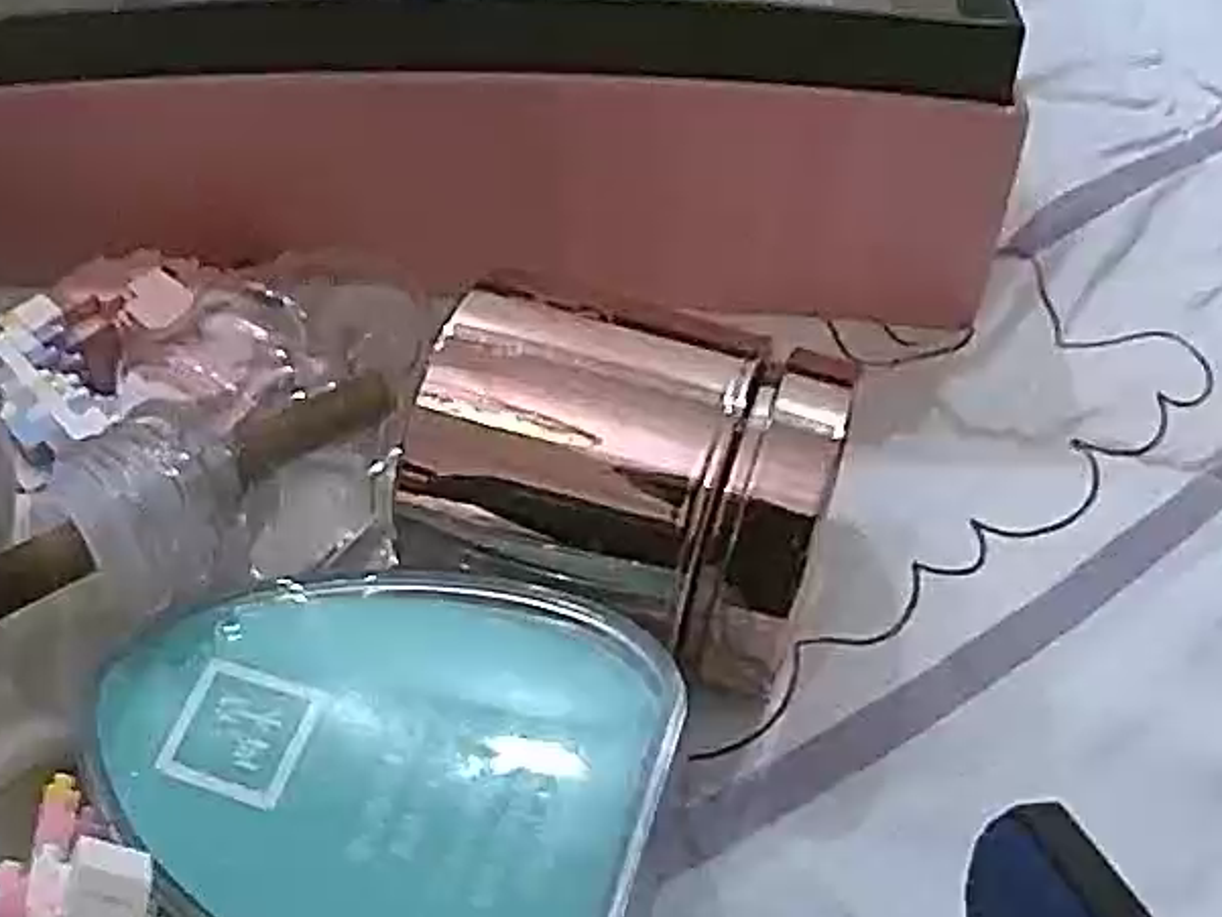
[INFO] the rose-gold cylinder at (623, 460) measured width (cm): 5.0
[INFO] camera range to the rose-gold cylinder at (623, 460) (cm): 14.6
